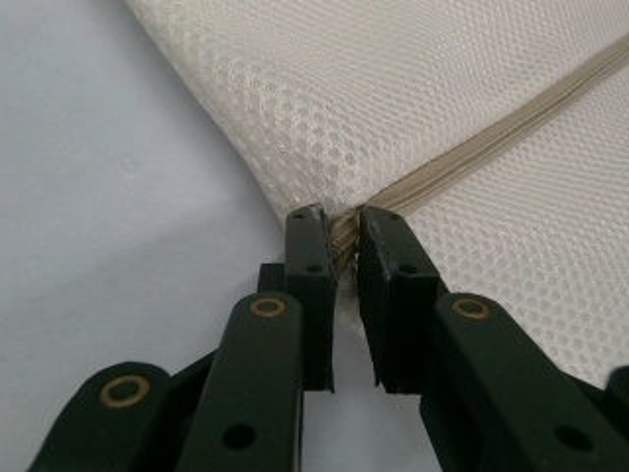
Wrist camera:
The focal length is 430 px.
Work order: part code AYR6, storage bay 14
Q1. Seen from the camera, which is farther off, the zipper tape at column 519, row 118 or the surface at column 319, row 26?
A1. the zipper tape at column 519, row 118

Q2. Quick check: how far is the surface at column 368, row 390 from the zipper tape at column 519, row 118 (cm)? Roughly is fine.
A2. 13 cm

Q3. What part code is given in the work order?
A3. The part code in the work order is AYR6.

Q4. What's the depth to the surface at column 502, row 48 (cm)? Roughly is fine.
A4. 18 cm

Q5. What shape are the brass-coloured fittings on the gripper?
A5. They are round, like small rings.

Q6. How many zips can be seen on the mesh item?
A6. Just one.

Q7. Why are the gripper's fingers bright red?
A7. They aren't red; the gripper's fingers are black.

